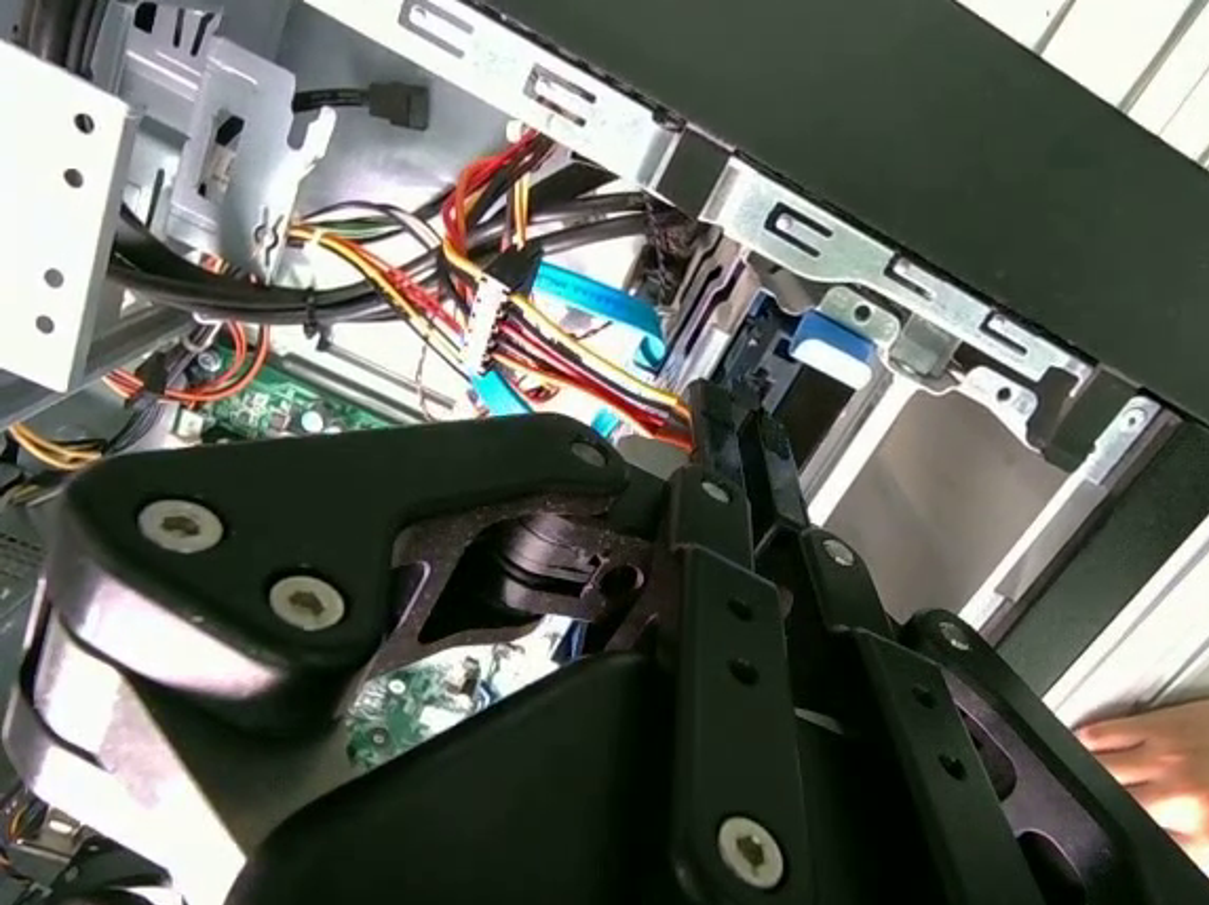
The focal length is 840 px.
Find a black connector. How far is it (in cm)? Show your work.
Pixel: (401, 104)
Edges: (368, 106), (429, 106)
Apparent size = 429 - 368 = 61 px
True size ≈ 2.1 cm
Distance from the camera = focal length * true size / apparent size = 840 * 2.1 / 61 = 28.9 cm
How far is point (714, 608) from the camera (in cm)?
9.2
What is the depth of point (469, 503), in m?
0.092
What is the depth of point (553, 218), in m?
0.237
